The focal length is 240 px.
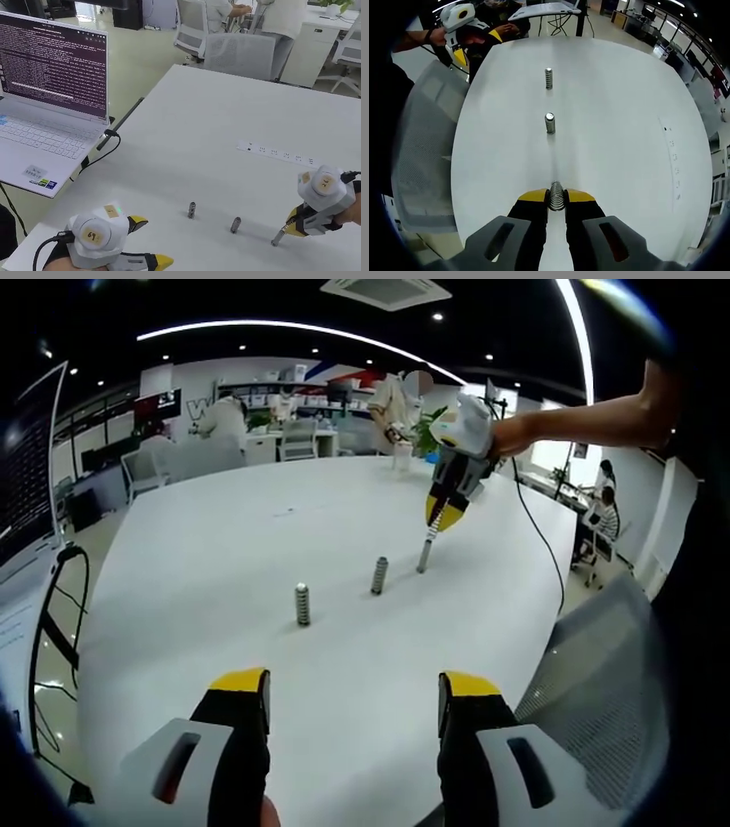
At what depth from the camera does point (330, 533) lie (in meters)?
0.48

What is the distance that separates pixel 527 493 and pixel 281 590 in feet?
5.54

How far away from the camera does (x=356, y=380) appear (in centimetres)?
474.1

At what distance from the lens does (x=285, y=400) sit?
338.1 cm

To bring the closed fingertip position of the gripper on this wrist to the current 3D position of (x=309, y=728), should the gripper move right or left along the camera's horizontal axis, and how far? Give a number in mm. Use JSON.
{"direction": "left", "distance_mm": 49}

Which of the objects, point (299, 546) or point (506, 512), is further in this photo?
point (506, 512)

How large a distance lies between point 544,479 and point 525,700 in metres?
4.40

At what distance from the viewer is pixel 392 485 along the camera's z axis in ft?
2.80

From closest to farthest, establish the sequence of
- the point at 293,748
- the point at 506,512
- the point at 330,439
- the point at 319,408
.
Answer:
the point at 293,748
the point at 506,512
the point at 330,439
the point at 319,408

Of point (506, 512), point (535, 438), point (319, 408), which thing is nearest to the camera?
point (535, 438)

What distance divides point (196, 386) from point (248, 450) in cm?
326.1

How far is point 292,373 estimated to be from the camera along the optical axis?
403.8 centimetres

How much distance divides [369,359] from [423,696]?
6783 mm

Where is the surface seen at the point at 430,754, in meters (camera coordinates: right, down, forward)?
(0.066, 0.175, 0.164)

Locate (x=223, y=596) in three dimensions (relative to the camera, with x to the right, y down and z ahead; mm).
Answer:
(-197, 46, 307)

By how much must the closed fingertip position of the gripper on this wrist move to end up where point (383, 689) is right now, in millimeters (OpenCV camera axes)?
(21, 70, 108)

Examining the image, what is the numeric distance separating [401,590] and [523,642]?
0.21 m

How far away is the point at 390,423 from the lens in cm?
145.4

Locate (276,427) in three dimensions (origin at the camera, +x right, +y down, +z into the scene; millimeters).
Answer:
(-1219, -2007, 3003)

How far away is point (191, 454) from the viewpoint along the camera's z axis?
910 millimetres

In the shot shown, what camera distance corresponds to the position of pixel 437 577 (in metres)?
0.40

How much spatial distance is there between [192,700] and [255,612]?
145 mm

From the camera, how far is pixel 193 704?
17.1 cm

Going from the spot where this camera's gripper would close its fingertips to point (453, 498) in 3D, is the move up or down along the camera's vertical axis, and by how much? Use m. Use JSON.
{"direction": "up", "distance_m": 0.153}

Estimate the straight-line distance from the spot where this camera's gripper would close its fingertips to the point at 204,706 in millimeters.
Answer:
80

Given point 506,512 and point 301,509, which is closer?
point 301,509

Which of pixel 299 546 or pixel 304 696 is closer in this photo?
pixel 304 696
